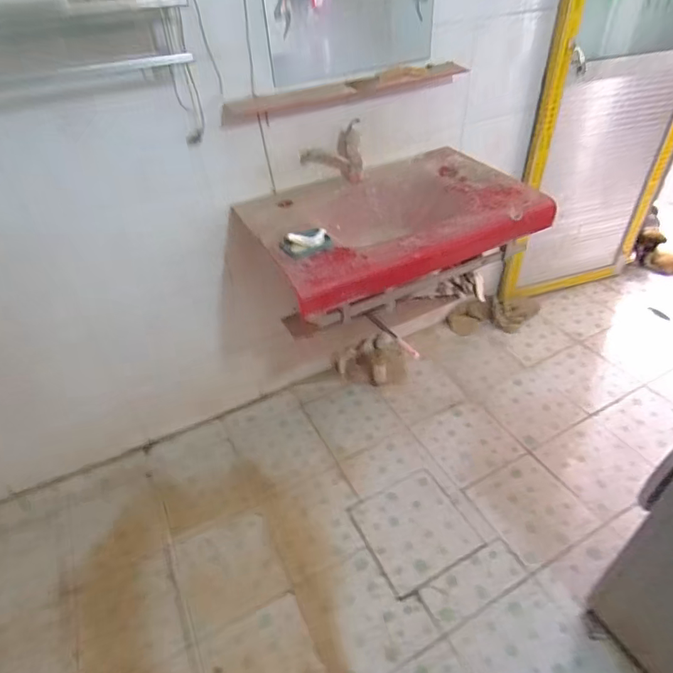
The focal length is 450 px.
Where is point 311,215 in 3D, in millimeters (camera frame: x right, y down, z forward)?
(-71, -348, 1286)

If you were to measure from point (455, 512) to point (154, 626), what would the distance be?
906 millimetres

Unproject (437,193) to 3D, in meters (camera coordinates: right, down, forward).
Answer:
(0.301, -0.427, 1.336)

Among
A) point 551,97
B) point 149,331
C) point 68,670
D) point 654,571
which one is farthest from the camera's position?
point 551,97

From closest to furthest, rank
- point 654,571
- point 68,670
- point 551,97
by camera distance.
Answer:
point 654,571
point 68,670
point 551,97

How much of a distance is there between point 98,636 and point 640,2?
269.1 centimetres

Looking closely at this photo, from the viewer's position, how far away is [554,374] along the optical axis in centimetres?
183.7

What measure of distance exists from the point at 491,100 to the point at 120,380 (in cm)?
163.7

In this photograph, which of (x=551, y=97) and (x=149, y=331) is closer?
(x=149, y=331)

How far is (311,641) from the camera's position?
1.15 m

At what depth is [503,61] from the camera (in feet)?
5.16

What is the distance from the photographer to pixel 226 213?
51.10 inches

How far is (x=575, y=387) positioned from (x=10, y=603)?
6.426 ft

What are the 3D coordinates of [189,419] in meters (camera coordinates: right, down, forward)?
(-0.529, 0.300, 1.612)

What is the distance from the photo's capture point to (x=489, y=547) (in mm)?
1295

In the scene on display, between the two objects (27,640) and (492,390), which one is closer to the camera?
(27,640)

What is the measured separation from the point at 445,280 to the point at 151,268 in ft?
3.03

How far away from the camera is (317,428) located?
163.5 centimetres

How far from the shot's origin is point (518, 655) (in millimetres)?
1110

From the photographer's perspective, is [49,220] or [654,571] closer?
[654,571]

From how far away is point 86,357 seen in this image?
4.555ft

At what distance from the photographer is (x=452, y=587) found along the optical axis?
1.22 meters

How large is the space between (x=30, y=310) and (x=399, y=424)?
1234mm
